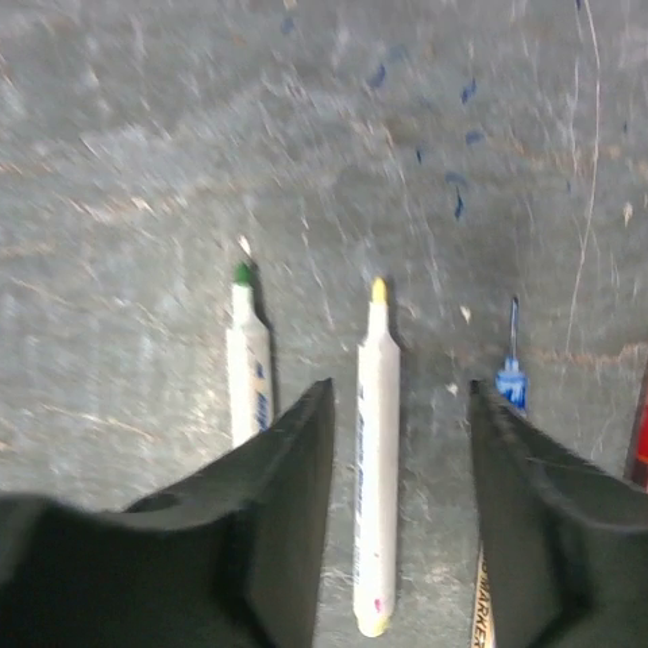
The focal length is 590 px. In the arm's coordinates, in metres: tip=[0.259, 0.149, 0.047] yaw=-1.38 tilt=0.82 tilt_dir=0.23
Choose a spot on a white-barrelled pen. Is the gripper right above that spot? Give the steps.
White-barrelled pen: pixel (377, 371)
Going straight down, the gripper lands at: (408, 371)
Offset right in the image ≈ -0.010 m
Offset up in the image ≈ 0.000 m
Image right, in the arm's axes = (cos(yaw), sin(yaw)) = (cos(-1.38), sin(-1.38)) = (0.190, -0.982)
Image up, in the arm's axes = (-sin(yaw), cos(yaw)) = (0.982, 0.190)
Move = offset right · image right + offset up · image up = -0.010 · (0.190, -0.982) + 0.000 · (0.982, 0.190) = (-0.002, 0.010) m
Target = tip + move = (0.259, 0.149) + (-0.002, 0.010) = (0.257, 0.159) m
Distance to move = √((-0.002)² + 0.010²) = 0.010 m
Lined up (within 0.02 m)? 0.010 < 0.02, so yes
